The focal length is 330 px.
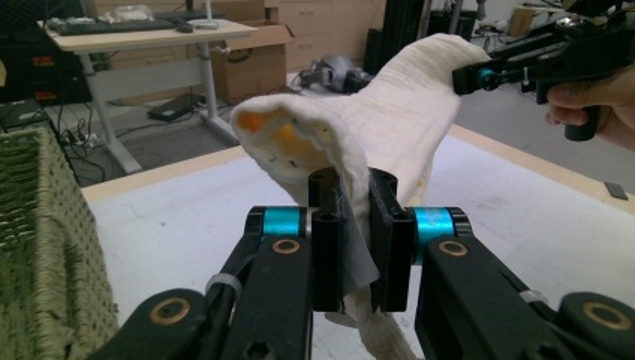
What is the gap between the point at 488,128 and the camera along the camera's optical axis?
2.338 meters

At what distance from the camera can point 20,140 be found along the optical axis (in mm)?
296

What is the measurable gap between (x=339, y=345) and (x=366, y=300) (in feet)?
0.653

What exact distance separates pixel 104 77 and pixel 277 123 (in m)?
1.882

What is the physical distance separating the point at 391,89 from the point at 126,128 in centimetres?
219.0

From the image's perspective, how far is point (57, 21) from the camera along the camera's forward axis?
130.5 cm

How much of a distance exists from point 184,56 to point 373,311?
2.372 metres

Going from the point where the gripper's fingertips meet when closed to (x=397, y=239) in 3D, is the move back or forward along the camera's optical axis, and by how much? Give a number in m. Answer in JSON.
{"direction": "back", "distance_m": 0.034}

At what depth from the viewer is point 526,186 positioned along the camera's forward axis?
1.572ft

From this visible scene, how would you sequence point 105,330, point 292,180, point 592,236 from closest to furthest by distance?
point 292,180 < point 105,330 < point 592,236

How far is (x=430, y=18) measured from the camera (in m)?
3.468

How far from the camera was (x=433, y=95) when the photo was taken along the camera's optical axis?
269mm

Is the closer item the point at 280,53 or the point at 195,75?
the point at 195,75

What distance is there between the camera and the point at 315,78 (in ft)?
8.712

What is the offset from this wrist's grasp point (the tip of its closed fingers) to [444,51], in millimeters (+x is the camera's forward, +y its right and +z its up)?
(173, 102, 119)

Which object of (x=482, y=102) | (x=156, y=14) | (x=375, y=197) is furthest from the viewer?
(x=482, y=102)

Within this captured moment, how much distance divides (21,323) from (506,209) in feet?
1.735

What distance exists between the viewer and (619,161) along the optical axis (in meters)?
1.984

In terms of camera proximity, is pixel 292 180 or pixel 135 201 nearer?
pixel 292 180

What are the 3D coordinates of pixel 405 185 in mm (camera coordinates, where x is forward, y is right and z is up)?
(165, 45, -3)

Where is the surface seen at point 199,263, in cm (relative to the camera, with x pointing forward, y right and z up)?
(33.2, -11.9, -8.7)

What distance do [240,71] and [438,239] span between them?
2.473m

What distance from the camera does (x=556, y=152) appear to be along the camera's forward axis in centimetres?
206.0

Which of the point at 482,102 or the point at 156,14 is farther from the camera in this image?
the point at 482,102

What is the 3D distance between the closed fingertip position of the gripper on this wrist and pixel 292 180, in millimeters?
39

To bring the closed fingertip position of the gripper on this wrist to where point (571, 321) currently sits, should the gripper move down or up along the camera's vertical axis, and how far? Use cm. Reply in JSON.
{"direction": "down", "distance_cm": 1.7}

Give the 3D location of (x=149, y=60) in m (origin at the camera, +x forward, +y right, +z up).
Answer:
(2.139, -1.110, 0.782)
